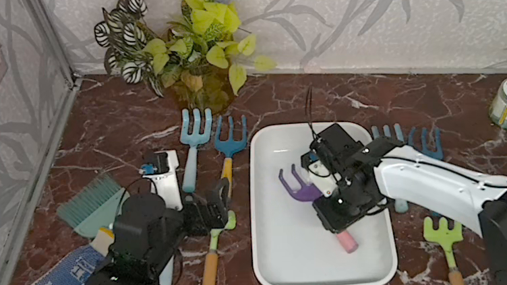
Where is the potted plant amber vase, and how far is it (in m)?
(197, 56), 1.022 m
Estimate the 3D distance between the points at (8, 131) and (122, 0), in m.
0.363
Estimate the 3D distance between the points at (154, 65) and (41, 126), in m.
0.404
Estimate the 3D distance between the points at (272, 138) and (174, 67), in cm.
24.3
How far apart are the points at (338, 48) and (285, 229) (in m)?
0.482
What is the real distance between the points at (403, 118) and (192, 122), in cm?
48.4
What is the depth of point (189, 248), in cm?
93.5
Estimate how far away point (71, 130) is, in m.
1.127
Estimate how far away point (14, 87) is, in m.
1.048
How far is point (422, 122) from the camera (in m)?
1.136
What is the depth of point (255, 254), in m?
0.856
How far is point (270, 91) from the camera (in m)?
1.197
